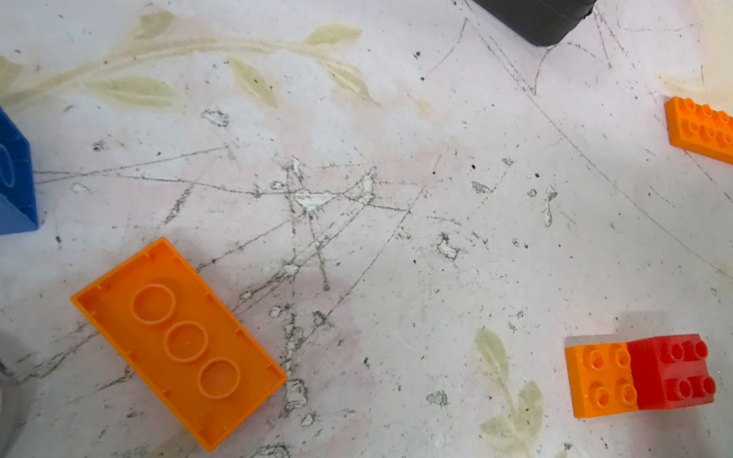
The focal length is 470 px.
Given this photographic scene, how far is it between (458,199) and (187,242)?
0.385ft

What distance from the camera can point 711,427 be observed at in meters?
0.219

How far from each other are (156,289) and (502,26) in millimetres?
223

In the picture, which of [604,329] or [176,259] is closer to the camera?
[176,259]

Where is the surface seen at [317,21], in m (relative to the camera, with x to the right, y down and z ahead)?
(-0.021, -0.094, 0.244)

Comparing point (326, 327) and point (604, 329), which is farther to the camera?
point (604, 329)

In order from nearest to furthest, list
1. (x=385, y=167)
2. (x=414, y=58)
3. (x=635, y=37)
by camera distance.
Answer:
1. (x=385, y=167)
2. (x=414, y=58)
3. (x=635, y=37)

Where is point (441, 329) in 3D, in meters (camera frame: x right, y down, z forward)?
(0.035, 0.042, 0.207)

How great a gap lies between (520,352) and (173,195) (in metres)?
0.159

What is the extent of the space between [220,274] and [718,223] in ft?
0.968

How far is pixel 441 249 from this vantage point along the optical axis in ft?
0.719

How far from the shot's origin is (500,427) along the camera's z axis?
0.198 meters

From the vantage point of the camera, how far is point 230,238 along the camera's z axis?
202 millimetres

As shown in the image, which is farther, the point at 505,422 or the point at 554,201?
the point at 554,201

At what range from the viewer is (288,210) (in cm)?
21.0

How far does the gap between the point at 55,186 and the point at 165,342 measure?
0.068 metres

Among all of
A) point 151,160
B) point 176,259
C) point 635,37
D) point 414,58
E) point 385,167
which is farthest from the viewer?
point 635,37

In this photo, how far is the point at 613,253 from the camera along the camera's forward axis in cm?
24.1

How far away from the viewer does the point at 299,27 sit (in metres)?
0.241

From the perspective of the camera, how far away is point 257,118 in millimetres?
221

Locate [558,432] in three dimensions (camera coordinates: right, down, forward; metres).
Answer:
(0.090, 0.090, 0.202)

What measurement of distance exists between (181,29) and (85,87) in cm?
4.4

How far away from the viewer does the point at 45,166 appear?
197mm
